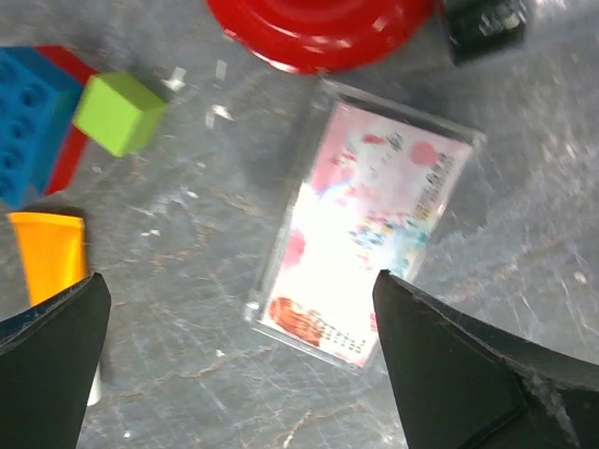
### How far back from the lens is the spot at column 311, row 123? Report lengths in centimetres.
about 20 cm

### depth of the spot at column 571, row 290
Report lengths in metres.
about 0.20 m

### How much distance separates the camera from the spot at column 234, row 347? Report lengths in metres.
about 0.25 m

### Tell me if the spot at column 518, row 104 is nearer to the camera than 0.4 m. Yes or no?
yes

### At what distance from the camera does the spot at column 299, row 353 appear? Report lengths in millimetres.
about 238 mm

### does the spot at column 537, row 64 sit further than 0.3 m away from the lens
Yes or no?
no

